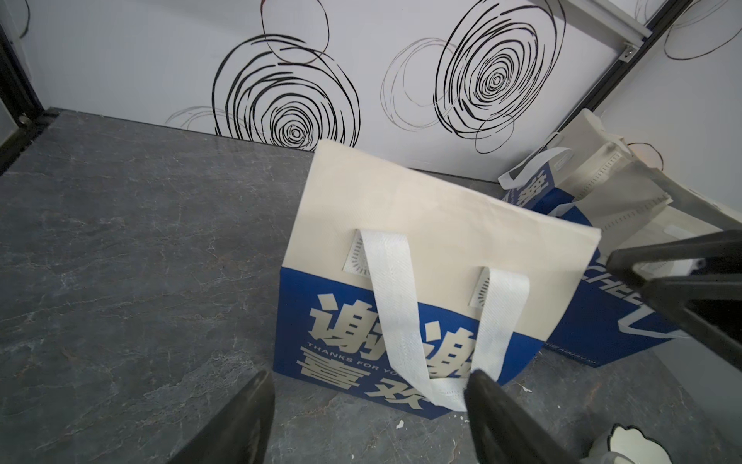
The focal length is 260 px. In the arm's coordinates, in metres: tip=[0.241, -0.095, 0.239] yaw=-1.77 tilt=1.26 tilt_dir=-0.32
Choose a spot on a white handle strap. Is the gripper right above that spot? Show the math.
White handle strap: at (385, 245)
Going straight down, the gripper lands at: (284, 457)
Gap right in the image: about 0.013 m
Gap up in the image: about 0.072 m
Image right, in the arm's axes = (cos(yaw), sin(yaw)) = (cos(-1.77), sin(-1.77)) = (-0.198, -0.980)
Image up, in the arm's axes = (-sin(yaw), cos(yaw)) = (0.980, -0.198)
Move = gap right * image right + gap up * image up = 0.013 * (-0.198, -0.980) + 0.072 * (0.980, -0.198) = (0.068, -0.027) m
Goal = tip + move = (0.241, -0.095) + (0.068, -0.027) = (0.309, -0.122) m
Length of the move = sqrt(0.068^2 + (-0.027)^2) = 0.073 m
Lined up (within 0.02 m)? 0.073 >= 0.02, so no
